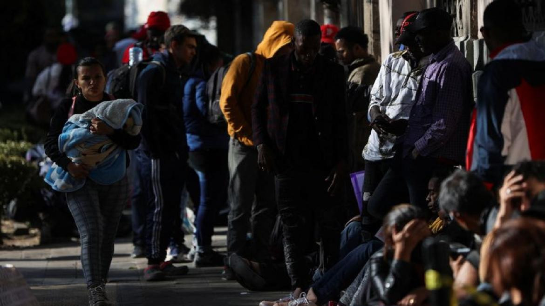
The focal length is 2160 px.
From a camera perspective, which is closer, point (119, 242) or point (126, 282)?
point (126, 282)

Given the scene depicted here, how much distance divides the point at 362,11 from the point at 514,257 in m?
16.0

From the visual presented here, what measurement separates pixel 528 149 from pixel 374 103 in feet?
12.1

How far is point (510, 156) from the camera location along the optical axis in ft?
35.8

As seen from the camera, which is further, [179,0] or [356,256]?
[179,0]

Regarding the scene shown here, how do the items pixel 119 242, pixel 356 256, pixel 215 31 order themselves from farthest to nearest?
pixel 215 31
pixel 119 242
pixel 356 256

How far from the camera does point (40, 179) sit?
23.6 metres

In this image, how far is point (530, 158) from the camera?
10.9m

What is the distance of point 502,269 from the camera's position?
835 cm

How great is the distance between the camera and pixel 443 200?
10379mm

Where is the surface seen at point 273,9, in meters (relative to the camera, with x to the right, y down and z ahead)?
(0.02, -3.21, 48.20)

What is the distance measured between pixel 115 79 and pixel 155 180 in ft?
5.82

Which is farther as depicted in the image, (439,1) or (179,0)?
(179,0)

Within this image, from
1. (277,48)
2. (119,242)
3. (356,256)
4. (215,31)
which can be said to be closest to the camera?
(356,256)

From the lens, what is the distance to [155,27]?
2223cm

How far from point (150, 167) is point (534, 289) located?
980cm

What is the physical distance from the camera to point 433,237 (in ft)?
37.0

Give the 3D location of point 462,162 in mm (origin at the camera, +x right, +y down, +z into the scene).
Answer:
(1194, 57, 13590)

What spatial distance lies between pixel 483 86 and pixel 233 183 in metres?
6.74

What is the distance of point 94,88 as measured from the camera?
15.3 metres

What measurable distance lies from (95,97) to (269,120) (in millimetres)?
1315

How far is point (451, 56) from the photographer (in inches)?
530

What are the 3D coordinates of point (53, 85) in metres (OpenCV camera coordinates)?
(-3.10, -0.96, 30.59)
